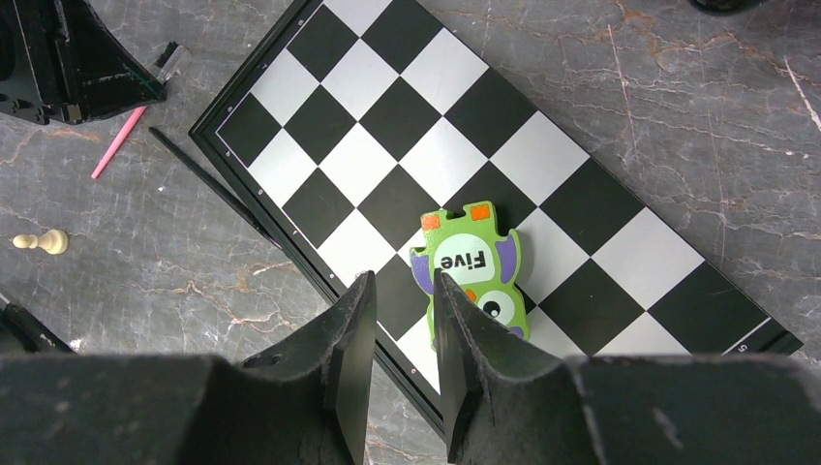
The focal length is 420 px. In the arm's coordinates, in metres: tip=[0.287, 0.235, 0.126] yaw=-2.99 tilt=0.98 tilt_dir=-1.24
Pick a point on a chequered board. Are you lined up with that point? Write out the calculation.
Chequered board: at (380, 131)
Going straight down, the gripper lands at: (456, 272)
Offset right in the image: about -0.036 m
Offset up in the image: about 0.081 m
Image right, in the arm's axes = (cos(yaw), sin(yaw)) = (cos(-2.99), sin(-2.99)) = (-0.989, -0.151)
Image up, in the arm's axes = (-sin(yaw), cos(yaw)) = (0.151, -0.989)
Move = offset right * image right + offset up * image up = -0.036 * (-0.989, -0.151) + 0.081 * (0.151, -0.989) = (0.048, -0.075) m
New position = tip + move = (0.287, 0.235) + (0.048, -0.075) = (0.335, 0.160) m
Distance to move = sqrt(0.048^2 + (-0.075)^2) = 0.089 m
Lined up (within 0.02 m)? 0.089 >= 0.02, so no
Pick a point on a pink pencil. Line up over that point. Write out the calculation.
Pink pencil: at (118, 140)
Going straight down, the gripper lands at: (456, 272)
Offset right in the image: about -0.274 m
Offset up in the image: about 0.107 m
Image right, in the arm's axes = (cos(yaw), sin(yaw)) = (cos(-2.99), sin(-2.99)) = (-0.989, -0.151)
Image up, in the arm's axes = (-sin(yaw), cos(yaw)) = (0.151, -0.989)
Move = offset right * image right + offset up * image up = -0.274 * (-0.989, -0.151) + 0.107 * (0.151, -0.989) = (0.287, -0.064) m
New position = tip + move = (0.287, 0.235) + (0.287, -0.064) = (0.574, 0.171) m
Distance to move = sqrt(0.287^2 + (-0.064)^2) = 0.294 m
Lined up to begin with (within 0.02 m)? 0.294 >= 0.02, so no
